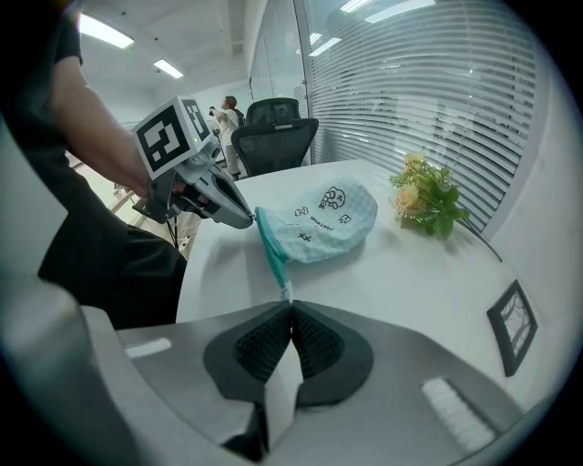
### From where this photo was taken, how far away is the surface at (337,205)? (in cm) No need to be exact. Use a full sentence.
In camera coordinates, the surface at (337,205) has a depth of 21 cm.

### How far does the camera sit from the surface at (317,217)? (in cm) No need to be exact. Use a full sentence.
The camera sees the surface at (317,217) at a depth of 21 cm.

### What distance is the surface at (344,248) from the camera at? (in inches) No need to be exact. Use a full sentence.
The camera is separated from the surface at (344,248) by 7 in.

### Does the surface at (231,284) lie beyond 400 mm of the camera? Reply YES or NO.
NO

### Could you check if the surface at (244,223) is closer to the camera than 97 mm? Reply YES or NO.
NO

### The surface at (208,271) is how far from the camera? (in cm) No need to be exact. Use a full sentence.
In this image, the depth of the surface at (208,271) is roughly 19 cm.

